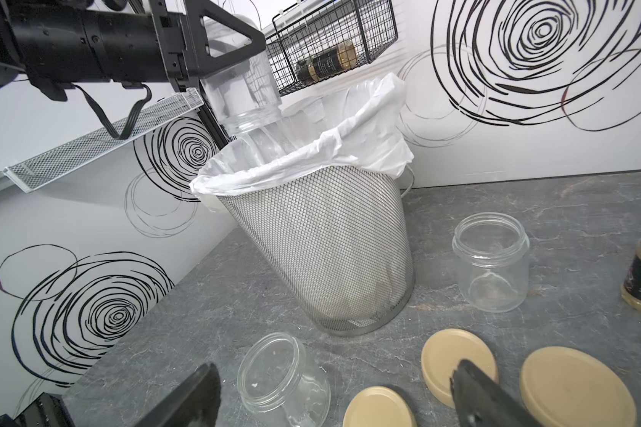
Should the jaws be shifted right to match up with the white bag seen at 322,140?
no
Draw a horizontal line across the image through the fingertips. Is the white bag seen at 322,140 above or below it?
above
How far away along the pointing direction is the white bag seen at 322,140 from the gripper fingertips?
about 0.173 m
